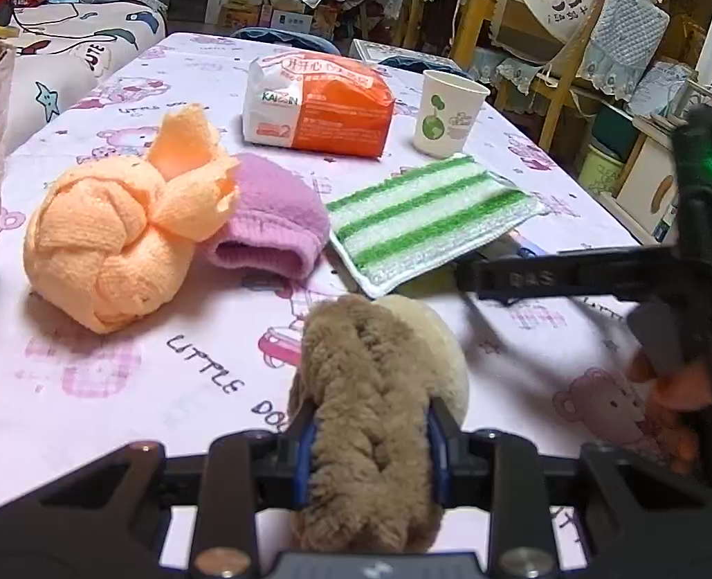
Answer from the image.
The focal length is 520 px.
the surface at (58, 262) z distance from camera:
17.3 cm.
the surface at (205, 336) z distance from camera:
21.6 cm.
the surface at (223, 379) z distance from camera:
19.8 cm.
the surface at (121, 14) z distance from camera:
129.5 cm.
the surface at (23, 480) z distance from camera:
13.6 cm.
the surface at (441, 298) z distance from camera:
28.1 cm.
